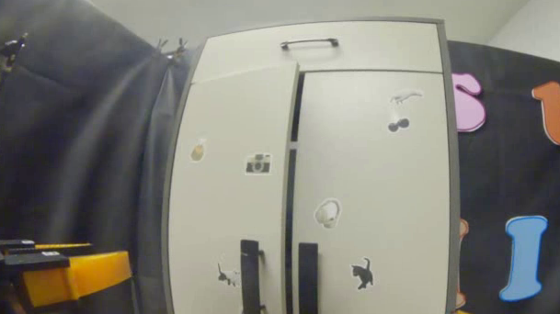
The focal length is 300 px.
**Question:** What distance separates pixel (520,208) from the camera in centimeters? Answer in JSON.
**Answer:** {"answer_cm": 63.9}

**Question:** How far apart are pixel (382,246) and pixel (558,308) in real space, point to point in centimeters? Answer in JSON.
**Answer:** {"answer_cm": 80.9}

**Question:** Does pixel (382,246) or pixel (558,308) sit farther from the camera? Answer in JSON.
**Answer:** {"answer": "pixel (558,308)"}

